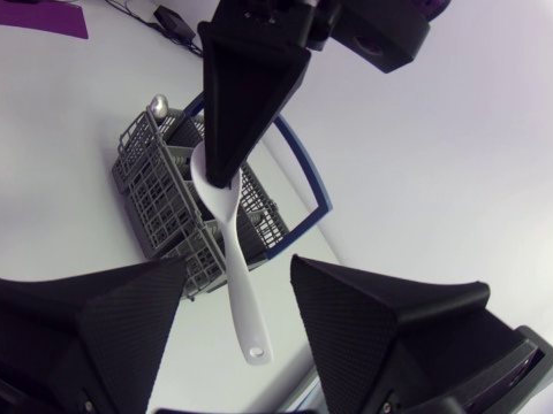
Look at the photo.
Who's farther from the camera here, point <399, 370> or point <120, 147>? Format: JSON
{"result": "point <120, 147>"}
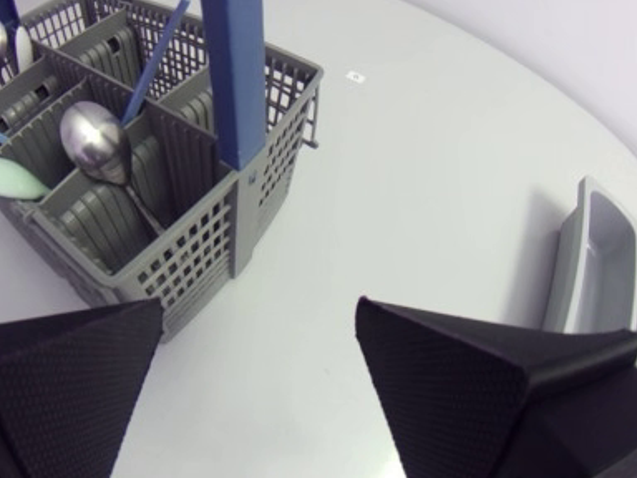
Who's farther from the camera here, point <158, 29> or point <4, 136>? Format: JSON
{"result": "point <158, 29>"}
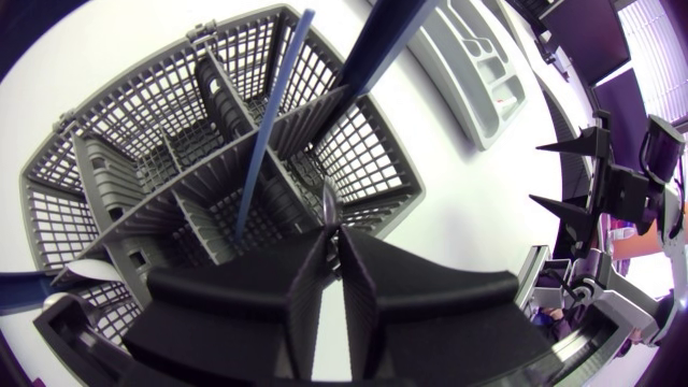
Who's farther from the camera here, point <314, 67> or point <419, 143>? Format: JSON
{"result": "point <419, 143>"}
